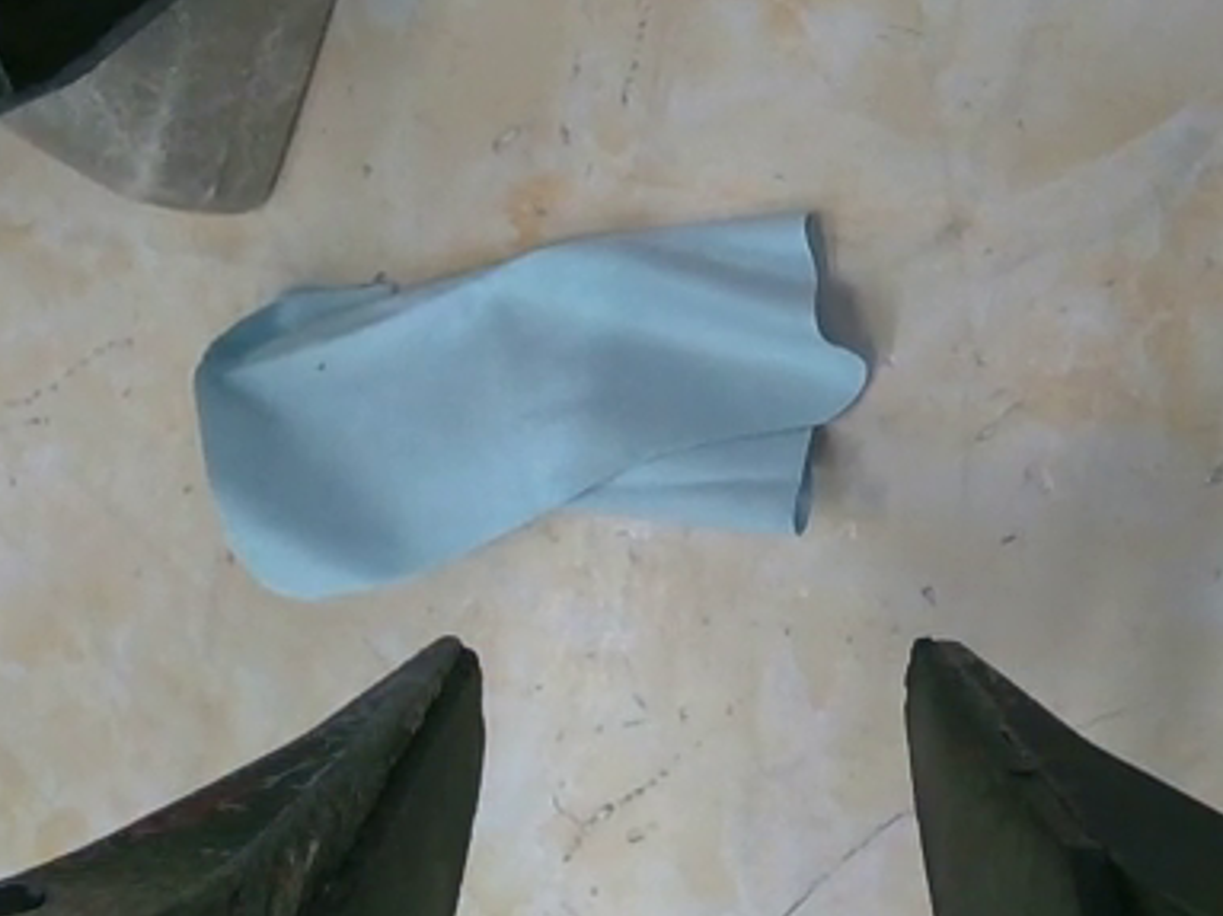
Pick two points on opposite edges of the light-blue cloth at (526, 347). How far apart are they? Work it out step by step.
True size ≈ 4.9 cm
Edges: (514, 259), (549, 512)
Size in pixels = √((549 − 514)² + (512 − 259)²) = 255 px
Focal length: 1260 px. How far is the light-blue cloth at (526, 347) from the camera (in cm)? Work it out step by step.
Distance from the camera = focal length × true size / size in pixels = 1260 × 4.9 / 255 = 24.2 cm
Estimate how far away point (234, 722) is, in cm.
28.8
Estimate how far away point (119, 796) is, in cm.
30.7
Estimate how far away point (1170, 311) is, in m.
0.193
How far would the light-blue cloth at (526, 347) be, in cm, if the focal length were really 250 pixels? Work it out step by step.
Distance from the camera = focal length × true size / size in pixels = 250 × 4.9 / 255 = 4.8 cm
